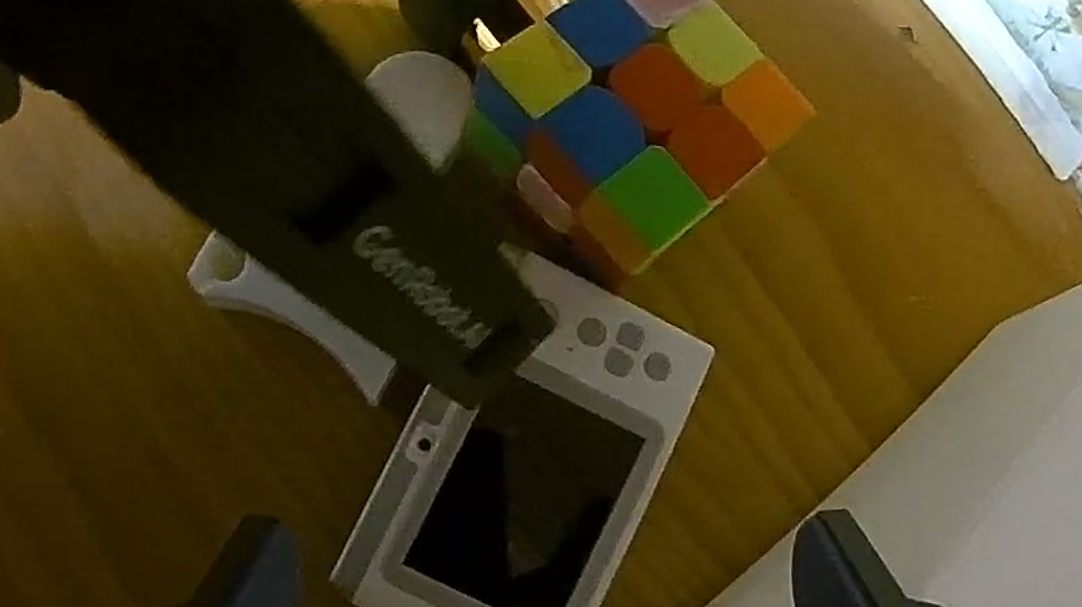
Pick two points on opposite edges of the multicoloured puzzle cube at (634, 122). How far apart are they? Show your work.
True span ≈ 5.3 cm
Edges: (542, 21), (712, 207)
Span in the image = √((712 - 542)² + (207 - 21)²) = 252 px
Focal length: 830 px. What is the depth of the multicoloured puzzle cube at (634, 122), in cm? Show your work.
Depth = focal length · true span / span in the image = 830 · 5.3 / 252 = 17.5 cm
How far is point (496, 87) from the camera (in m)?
0.167
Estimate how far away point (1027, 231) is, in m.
0.245
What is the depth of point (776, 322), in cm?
22.3
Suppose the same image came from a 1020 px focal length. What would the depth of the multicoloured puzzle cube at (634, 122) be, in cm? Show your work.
Depth = focal length · true span / span in the image = 1020 · 5.3 / 252 = 21.5 cm
